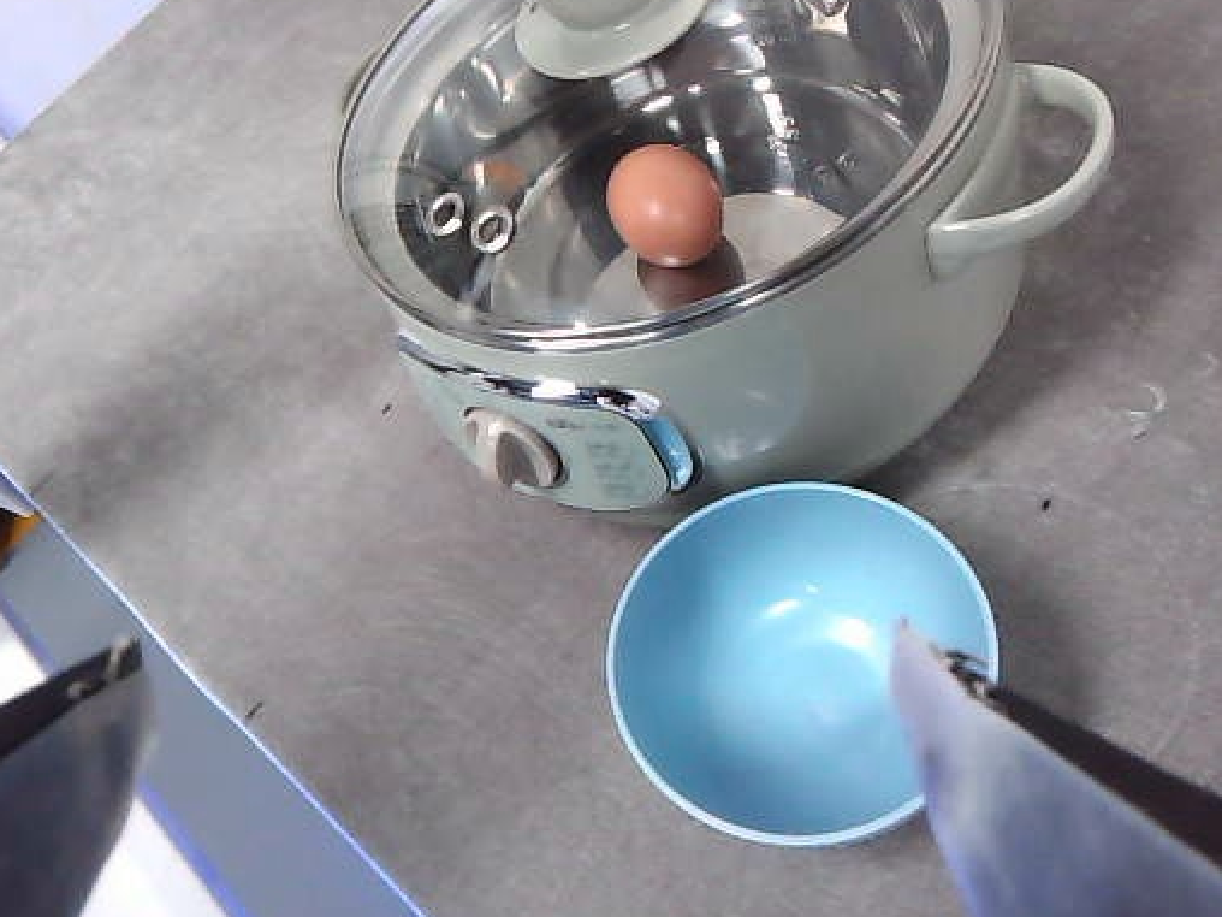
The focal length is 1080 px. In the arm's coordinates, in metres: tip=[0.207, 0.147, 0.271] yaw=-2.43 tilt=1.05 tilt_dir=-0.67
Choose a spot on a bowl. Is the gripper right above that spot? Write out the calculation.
Bowl: pixel (708, 718)
Spot straight below the gripper: below the picture
Error right in the picture ≈ -0.012 m
Error up in the picture ≈ 0.098 m
Picture right, in the arm's axes = (cos(yaw), sin(yaw)) = (cos(-2.43), sin(-2.43)) = (-0.757, -0.653)
Picture up, in the arm's axes = (-sin(yaw), cos(yaw)) = (0.653, -0.757)
Move = error right × picture right + error up × picture up = -0.012 × (-0.757, -0.653) + 0.098 × (0.653, -0.757) = (0.073, -0.066) m
Goal = tip + move = (0.207, 0.147) + (0.073, -0.066) = (0.280, 0.081) m
Distance to move = √(0.073² + (-0.066)²) = 0.098 m
Lined up (within 0.02 m)? 0.098 ≥ 0.02, so no
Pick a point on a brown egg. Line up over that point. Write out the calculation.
Brown egg: pixel (665, 203)
Spot straight below the gripper: below the picture
Error right in the picture ≈ 0.001 m
Error up in the picture ≈ 0.275 m
Picture right, in the arm's axes = (cos(yaw), sin(yaw)) = (cos(-2.43), sin(-2.43)) = (-0.757, -0.653)
Picture up, in the arm's axes = (-sin(yaw), cos(yaw)) = (0.653, -0.757)
Move = error right × picture right + error up × picture up = 0.001 × (-0.757, -0.653) + 0.275 × (0.653, -0.757) = (0.179, -0.209) m
Goal = tip + move = (0.207, 0.147) + (0.179, -0.209) = (0.386, -0.062) m
Distance to move = √(0.179² + (-0.209)²) = 0.275 m
Already lined up (within 0.02 m)? 0.275 ≥ 0.02, so no
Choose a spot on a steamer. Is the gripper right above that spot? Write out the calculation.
Steamer: pixel (804, 369)
Spot straight below the gripper: below the picture
Error right in the picture ≈ 0.041 m
Error up in the picture ≈ 0.170 m
Picture right, in the arm's axes = (cos(yaw), sin(yaw)) = (cos(-2.43), sin(-2.43)) = (-0.757, -0.653)
Picture up, in the arm's axes = (-sin(yaw), cos(yaw)) = (0.653, -0.757)
Move = error right × picture right + error up × picture up = 0.041 × (-0.757, -0.653) + 0.170 × (0.653, -0.757) = (0.080, -0.155) m
Goal = tip + move = (0.207, 0.147) + (0.080, -0.155) = (0.287, -0.008) m
Distance to move = √(0.080² + (-0.155)²) = 0.174 m
Lined up (within 0.02 m)? 0.174 ≥ 0.02, so no
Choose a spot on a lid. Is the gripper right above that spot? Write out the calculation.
Lid: pixel (804, 83)
Spot straight below the gripper: below the picture
Error right in the picture ≈ 0.061 m
Error up in the picture ≈ 0.336 m
Picture right, in the arm's axes = (cos(yaw), sin(yaw)) = (cos(-2.43), sin(-2.43)) = (-0.757, -0.653)
Picture up, in the arm's axes = (-sin(yaw), cos(yaw)) = (0.653, -0.757)
Move = error right × picture right + error up × picture up = 0.061 × (-0.757, -0.653) + 0.336 × (0.653, -0.757) = (0.173, -0.294) m
Goal = tip + move = (0.207, 0.147) + (0.173, -0.294) = (0.380, -0.147) m
Distance to move = √(0.173² + (-0.294)²) = 0.341 m
Lined up (within 0.02 m)? 0.341 ≥ 0.02, so no
